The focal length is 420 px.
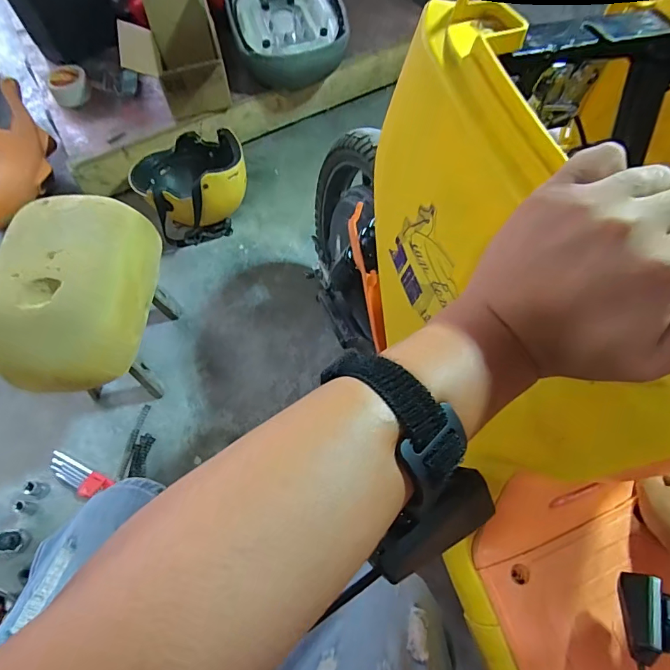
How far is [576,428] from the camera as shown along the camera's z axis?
27.2 centimetres

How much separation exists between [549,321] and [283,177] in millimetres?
1050

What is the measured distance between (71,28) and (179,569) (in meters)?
1.435

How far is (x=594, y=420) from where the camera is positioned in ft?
0.852

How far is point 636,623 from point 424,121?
459 mm

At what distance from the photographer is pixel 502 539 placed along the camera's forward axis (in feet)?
1.433

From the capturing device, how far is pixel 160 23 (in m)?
1.073

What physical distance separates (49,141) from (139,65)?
0.314m

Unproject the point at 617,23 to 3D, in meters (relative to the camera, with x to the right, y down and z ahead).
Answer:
(0.208, -0.228, 0.349)

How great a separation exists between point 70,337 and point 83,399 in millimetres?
262

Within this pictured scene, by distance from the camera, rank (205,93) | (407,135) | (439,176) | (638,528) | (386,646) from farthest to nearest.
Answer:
1. (205,93)
2. (638,528)
3. (386,646)
4. (407,135)
5. (439,176)

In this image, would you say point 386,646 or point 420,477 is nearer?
point 420,477

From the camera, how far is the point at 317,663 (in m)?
0.395

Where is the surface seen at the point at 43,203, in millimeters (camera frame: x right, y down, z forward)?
(-476, -209, 678)

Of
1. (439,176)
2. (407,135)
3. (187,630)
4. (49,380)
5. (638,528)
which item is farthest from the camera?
(49,380)

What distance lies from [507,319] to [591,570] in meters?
0.398

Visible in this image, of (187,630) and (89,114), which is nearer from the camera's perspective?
(187,630)

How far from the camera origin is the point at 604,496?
473 mm

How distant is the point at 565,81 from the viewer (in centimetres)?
36.2

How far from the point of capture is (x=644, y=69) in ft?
1.289

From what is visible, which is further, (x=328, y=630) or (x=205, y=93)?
(x=205, y=93)

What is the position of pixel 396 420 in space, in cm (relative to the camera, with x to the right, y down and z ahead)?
(2.5, 3.7, 17.4)

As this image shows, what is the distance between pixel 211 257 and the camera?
995 mm
